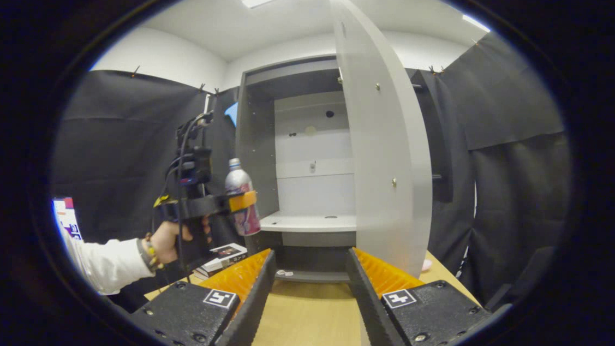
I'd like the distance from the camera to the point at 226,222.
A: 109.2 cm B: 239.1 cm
A
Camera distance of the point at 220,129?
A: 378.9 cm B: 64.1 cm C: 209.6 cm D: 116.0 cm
D
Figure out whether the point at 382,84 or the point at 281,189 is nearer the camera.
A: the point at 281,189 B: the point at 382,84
B
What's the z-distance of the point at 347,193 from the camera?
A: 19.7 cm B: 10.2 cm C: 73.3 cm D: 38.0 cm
C
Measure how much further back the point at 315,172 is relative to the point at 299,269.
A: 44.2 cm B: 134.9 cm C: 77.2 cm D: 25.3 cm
D
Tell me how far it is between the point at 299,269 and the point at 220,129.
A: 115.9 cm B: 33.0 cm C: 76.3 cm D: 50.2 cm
A
